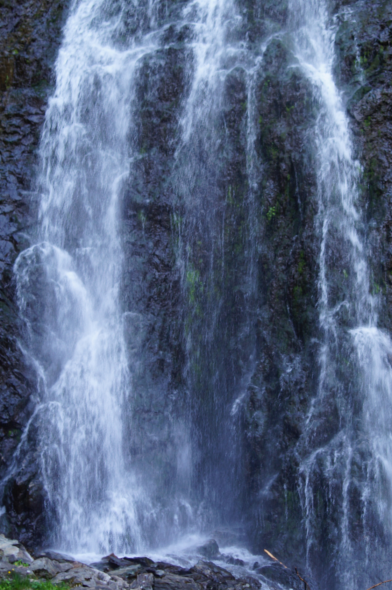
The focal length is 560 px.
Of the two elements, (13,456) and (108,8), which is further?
(108,8)

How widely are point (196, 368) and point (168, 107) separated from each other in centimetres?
624

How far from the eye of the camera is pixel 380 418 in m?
10.6

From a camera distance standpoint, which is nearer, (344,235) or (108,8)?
(344,235)

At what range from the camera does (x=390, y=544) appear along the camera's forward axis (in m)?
9.91

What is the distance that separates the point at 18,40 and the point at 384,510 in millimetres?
13634

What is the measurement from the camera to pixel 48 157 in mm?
13212

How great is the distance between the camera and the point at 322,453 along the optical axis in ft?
34.6

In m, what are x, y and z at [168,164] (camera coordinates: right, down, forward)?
(-0.65, -3.08, 13.16)

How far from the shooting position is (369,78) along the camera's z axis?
12121 millimetres

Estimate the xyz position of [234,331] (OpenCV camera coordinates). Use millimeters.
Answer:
(860, 806, 12308)

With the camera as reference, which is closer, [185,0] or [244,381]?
[244,381]

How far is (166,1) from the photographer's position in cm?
1439

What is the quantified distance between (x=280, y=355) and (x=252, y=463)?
2.30 m

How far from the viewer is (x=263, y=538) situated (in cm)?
1076

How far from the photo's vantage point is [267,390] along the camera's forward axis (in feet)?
37.9

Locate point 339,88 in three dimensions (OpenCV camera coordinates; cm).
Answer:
(316, -456, 1229)

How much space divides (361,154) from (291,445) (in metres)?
6.19

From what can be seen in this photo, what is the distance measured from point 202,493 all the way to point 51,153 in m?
8.49

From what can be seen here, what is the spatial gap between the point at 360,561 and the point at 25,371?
7.33 meters

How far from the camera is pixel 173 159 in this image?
518 inches
